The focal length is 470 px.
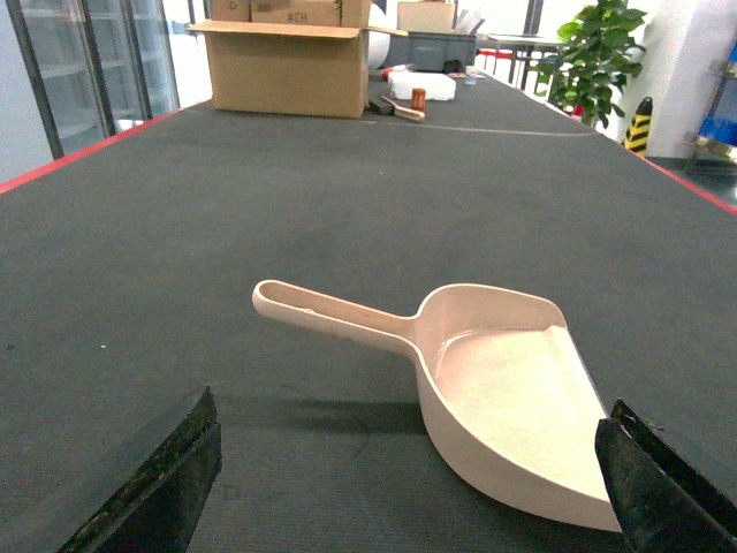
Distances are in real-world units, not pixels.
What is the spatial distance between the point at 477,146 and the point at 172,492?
1213 millimetres

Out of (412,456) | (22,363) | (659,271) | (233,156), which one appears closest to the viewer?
(412,456)

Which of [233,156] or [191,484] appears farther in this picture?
[233,156]

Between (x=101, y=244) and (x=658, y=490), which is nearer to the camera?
(x=658, y=490)

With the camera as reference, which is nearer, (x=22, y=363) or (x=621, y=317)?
(x=22, y=363)

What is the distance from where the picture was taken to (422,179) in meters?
0.92

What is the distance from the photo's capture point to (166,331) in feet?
1.46

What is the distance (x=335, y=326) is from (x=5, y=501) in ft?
0.76

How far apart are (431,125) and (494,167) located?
19.34 inches

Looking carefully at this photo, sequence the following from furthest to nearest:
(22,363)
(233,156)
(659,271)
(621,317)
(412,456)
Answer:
(233,156)
(659,271)
(621,317)
(22,363)
(412,456)

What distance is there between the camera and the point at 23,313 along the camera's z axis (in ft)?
1.50

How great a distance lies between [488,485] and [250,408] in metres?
0.19

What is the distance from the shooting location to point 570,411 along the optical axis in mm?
365

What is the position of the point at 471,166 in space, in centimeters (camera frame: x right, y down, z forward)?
(20.0, -26.6, 101.8)

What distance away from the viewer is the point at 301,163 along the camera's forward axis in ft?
3.30

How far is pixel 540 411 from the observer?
364mm

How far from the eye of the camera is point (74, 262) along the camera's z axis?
55.9cm

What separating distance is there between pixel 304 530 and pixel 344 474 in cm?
4.7

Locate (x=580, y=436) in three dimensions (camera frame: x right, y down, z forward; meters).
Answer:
(0.149, 0.111, 0.344)

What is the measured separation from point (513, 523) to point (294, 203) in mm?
614

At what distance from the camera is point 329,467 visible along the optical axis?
1.046 ft

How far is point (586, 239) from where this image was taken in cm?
68.5

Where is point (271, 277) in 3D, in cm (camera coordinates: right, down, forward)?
(-12.9, -1.2, 54.8)
